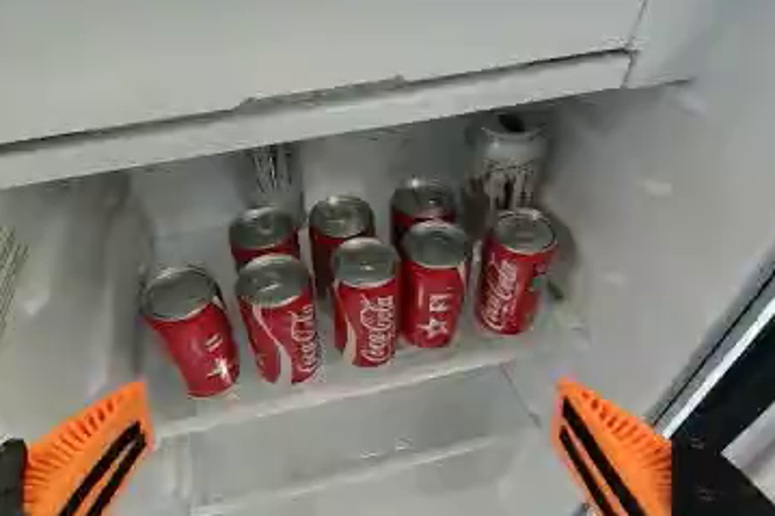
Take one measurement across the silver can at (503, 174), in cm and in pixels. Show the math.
Real span ≈ 5.9 cm
Opposite edges: (469, 173), (541, 176)
Span in the image = √((541 - 469)² + (176 - 173)²) = 72 px
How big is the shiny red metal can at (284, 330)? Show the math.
Real span ≈ 10.7 cm
Opposite edges: (265, 256), (297, 381)
Span in the image = √((297 - 265)² + (381 - 256)²) = 129 px
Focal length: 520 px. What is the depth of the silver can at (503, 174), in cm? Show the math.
Depth = focal length · real span / span in the image = 520 · 5.9 / 72 = 42.6 cm
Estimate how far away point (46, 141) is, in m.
0.237
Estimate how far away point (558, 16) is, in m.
0.250
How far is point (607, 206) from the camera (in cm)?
39.1
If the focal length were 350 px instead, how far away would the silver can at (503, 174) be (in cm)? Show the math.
Depth = focal length · real span / span in the image = 350 · 5.9 / 72 = 28.7 cm
